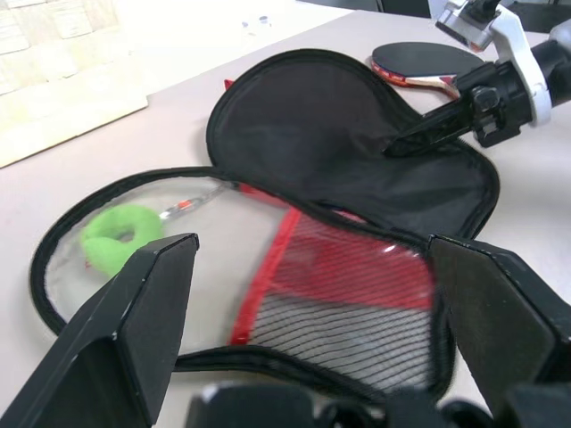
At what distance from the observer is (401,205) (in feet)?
0.91

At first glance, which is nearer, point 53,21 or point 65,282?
point 65,282

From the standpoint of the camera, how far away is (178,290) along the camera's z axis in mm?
87

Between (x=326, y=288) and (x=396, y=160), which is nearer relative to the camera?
(x=326, y=288)

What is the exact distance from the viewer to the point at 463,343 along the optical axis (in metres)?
0.09

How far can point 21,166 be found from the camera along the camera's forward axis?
0.35 m

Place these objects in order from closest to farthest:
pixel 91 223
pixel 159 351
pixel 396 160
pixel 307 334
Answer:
pixel 159 351 → pixel 307 334 → pixel 91 223 → pixel 396 160

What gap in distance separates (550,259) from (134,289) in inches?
10.73

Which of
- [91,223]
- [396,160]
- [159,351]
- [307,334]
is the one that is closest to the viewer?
[159,351]

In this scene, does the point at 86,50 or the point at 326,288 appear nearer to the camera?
the point at 326,288

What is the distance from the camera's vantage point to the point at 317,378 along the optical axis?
0.18 metres

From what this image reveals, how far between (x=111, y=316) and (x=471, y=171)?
1.028 feet

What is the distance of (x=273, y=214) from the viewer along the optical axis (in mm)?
281

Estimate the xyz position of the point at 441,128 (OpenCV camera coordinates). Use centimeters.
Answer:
(13.4, -7.5, 29.7)

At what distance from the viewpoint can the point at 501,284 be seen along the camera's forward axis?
0.232 feet

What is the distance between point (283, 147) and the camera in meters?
0.33

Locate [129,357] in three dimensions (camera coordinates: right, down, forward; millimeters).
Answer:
(-27, 25, 61)

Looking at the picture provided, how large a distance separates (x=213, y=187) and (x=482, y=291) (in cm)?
25.4

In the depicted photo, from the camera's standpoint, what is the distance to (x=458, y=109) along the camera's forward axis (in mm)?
284

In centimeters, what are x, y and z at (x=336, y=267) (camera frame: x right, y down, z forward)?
(3.5, 3.4, 23.3)

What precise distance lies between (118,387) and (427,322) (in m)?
0.18

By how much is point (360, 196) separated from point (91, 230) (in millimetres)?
202

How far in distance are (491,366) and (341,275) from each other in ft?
0.51
